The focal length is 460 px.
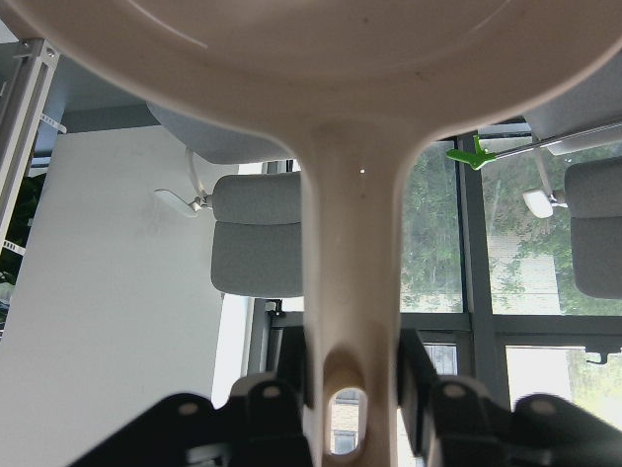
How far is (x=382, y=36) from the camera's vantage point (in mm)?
159

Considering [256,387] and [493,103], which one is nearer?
[256,387]

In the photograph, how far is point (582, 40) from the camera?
0.137 meters

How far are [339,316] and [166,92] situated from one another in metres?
0.080

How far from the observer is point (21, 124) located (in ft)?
1.891

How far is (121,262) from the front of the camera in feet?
5.708

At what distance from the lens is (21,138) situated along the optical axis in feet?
1.891

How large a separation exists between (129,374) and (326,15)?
65.30 inches

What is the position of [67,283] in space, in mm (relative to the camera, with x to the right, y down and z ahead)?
(-948, 196, 1787)

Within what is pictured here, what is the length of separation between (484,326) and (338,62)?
1541 millimetres

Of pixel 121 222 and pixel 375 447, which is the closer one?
pixel 375 447

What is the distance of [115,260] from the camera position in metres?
1.753

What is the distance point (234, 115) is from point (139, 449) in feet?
0.299

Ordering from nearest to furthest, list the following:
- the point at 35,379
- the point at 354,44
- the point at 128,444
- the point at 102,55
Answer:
the point at 128,444, the point at 102,55, the point at 354,44, the point at 35,379

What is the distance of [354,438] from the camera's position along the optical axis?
0.141m

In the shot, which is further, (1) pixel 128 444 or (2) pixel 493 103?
(2) pixel 493 103

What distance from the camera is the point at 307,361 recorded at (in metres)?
0.130

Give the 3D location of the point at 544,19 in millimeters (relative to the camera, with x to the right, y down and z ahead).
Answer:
(75, -69, 145)

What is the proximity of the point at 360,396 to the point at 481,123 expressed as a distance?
8.8 cm

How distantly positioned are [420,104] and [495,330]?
1.547 meters

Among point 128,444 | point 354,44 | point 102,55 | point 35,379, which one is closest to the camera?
point 128,444

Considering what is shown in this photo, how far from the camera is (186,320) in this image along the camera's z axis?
157.7cm

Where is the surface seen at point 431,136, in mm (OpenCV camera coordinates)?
(37, -29, 138)
